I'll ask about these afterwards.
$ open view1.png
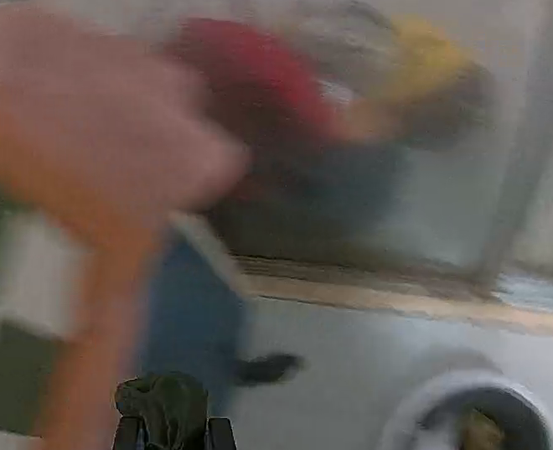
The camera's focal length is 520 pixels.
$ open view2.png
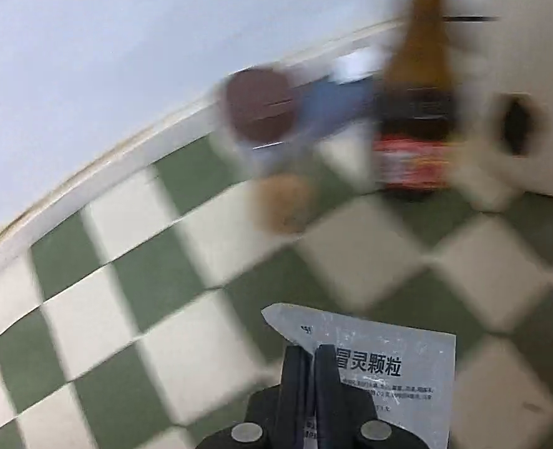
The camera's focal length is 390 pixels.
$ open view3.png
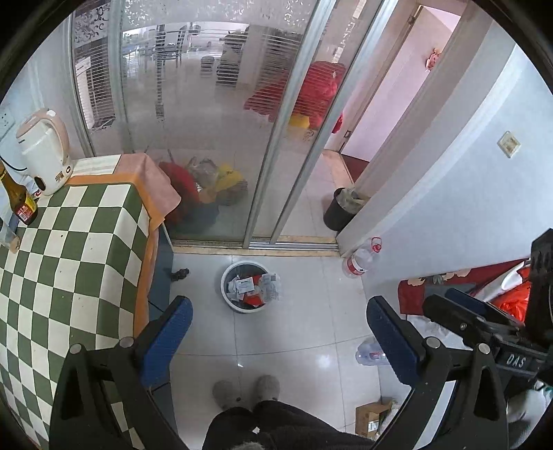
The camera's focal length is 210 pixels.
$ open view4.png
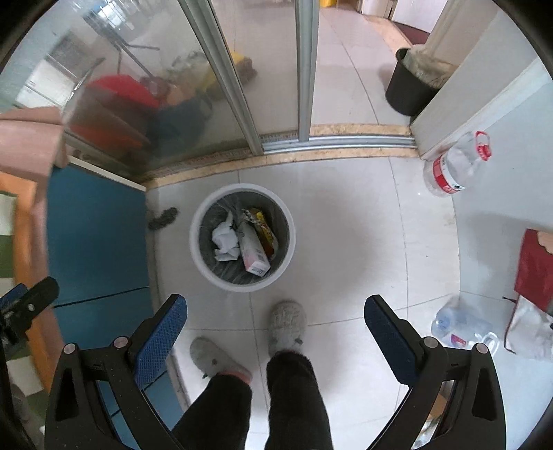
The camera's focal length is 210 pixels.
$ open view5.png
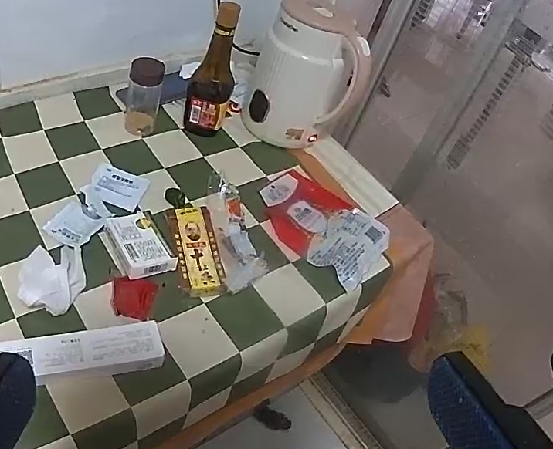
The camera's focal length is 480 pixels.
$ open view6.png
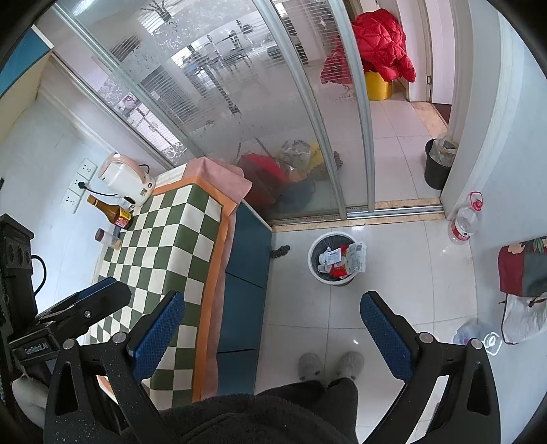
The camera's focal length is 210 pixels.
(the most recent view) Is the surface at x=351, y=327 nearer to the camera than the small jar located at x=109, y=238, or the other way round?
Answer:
The small jar located at x=109, y=238 is closer to the camera.
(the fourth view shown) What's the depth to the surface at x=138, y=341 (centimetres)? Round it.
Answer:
Maybe 7 centimetres.
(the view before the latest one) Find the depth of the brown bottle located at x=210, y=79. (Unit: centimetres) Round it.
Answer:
Close to 74 centimetres.
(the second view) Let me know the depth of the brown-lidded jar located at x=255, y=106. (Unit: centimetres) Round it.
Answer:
23 centimetres from the camera.
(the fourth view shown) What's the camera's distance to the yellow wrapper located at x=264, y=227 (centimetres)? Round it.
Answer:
Roughly 59 centimetres.
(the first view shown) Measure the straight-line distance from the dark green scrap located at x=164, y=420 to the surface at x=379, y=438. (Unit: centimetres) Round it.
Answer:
Around 82 centimetres.
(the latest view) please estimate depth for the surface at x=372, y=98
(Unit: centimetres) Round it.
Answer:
The camera is 158 centimetres from the surface at x=372, y=98.
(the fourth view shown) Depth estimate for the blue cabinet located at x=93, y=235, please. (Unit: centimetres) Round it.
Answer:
It's roughly 41 centimetres from the lens.
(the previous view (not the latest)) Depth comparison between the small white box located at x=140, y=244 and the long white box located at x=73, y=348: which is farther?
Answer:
the small white box
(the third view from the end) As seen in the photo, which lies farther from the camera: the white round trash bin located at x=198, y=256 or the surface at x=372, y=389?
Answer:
The surface at x=372, y=389 sits farther back.
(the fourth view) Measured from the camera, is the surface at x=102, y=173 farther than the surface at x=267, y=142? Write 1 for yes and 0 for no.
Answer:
0
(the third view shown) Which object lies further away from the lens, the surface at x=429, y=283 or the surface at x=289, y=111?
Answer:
The surface at x=429, y=283 lies farther out.
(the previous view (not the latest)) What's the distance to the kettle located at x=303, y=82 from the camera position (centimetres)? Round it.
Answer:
Looks like 75 centimetres.
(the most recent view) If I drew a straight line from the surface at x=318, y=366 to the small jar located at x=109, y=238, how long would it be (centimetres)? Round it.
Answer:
Somewhere around 118 centimetres.
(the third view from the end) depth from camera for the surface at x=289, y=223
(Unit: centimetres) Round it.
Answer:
Around 46 centimetres.
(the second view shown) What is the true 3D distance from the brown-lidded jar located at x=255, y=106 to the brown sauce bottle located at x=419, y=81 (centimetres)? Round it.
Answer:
I'd say 11 centimetres.
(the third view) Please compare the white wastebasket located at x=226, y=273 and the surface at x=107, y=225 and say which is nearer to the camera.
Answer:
the surface at x=107, y=225
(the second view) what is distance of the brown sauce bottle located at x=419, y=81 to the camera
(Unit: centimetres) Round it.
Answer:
23 centimetres.
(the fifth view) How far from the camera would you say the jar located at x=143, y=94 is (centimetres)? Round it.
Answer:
About 72 centimetres from the camera.
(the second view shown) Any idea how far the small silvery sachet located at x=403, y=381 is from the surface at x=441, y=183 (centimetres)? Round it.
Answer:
The distance is about 22 centimetres.
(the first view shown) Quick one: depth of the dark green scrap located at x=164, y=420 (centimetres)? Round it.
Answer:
It's about 12 centimetres away.
